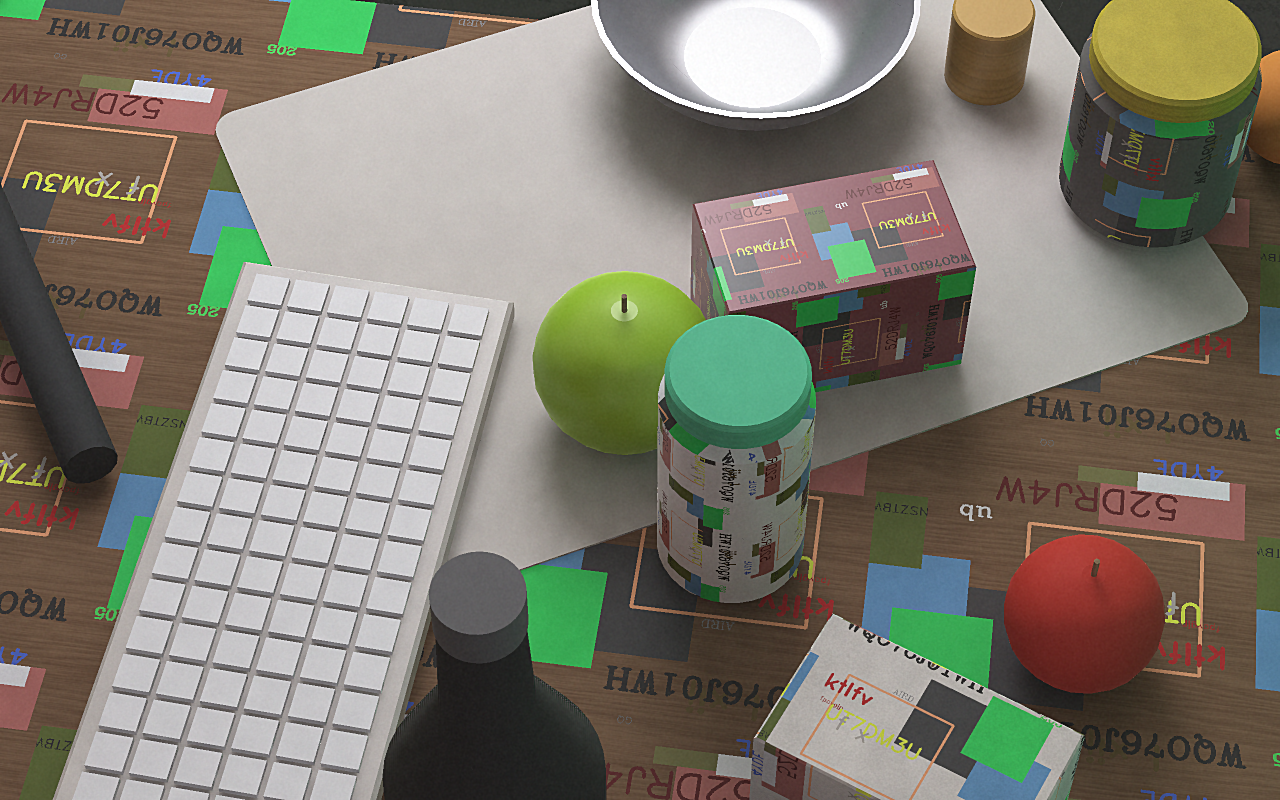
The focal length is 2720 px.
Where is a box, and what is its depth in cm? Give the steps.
Pixel: (843, 270)
Edge pixels: (700, 308), (972, 258)
Apparent size = √((972 - 700)² + (308 - 258)²) = 277 px
Real size ≈ 12.5 cm
Depth = focal length × real size / apparent size = 2720 × 12.5 / 277 = 122.7 cm
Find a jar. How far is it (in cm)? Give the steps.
Pixel: (1160, 119)
Edge pixels: (1072, 102), (1248, 135)
Apparent size = √((1248 - 1072)² + (135 - 102)²) = 179 px
Real size ≈ 8.1 cm
Depth = focal length × real size / apparent size = 2720 × 8.1 / 179 = 123.1 cm
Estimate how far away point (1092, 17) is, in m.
2.566
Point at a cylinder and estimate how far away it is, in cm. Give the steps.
Pixel: (988, 49)
Edge pixels: (948, 45), (1028, 55)
Apparent size = √((1028 - 948)² + (55 - 45)²) = 81 px
Real size ≈ 3.9 cm
Depth = focal length × real size / apparent size = 2720 × 3.9 / 81 = 131.0 cm
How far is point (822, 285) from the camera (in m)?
1.192
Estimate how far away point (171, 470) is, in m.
1.207
